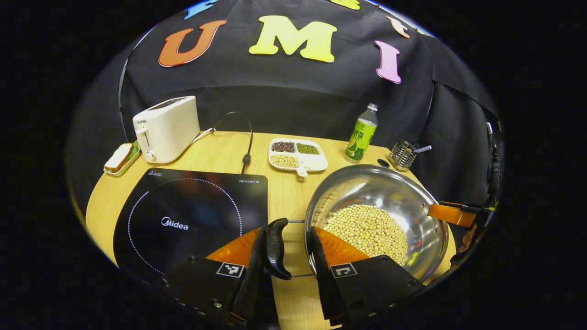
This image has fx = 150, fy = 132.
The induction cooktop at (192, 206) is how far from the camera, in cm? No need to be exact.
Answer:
17 cm
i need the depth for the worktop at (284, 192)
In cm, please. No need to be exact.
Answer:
27 cm
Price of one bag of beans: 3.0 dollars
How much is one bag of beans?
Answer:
3.0 dollars
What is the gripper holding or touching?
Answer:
a black handle
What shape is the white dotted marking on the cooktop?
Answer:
circle
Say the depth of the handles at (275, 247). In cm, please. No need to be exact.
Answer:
11 cm
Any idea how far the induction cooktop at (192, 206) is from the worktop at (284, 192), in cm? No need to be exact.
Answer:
16 cm
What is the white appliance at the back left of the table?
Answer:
a toaster
